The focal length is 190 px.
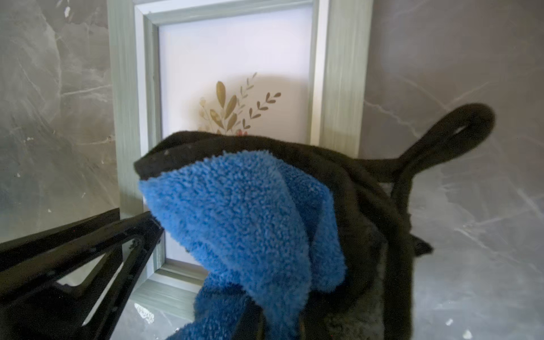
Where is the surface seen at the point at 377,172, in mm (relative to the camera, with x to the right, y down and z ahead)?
(53, 1, 96)

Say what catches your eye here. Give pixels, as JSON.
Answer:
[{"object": "bright-blue plush cloth", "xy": [250, 212]}]

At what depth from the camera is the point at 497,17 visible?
8.4cm

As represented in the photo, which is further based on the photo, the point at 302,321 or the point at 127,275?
the point at 127,275

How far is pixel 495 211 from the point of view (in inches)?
3.63

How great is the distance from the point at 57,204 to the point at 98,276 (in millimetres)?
120

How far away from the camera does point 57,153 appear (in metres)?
0.171

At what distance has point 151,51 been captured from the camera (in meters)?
0.127

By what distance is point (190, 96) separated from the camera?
0.127m

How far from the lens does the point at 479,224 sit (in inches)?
3.72

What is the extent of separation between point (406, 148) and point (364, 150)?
0.066 feet

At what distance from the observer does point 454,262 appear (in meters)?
0.099

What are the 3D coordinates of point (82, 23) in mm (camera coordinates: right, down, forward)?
(-146, -105, 145)

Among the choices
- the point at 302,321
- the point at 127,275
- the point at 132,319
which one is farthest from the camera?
the point at 132,319

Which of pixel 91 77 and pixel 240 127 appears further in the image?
pixel 91 77

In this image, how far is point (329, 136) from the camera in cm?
10.1
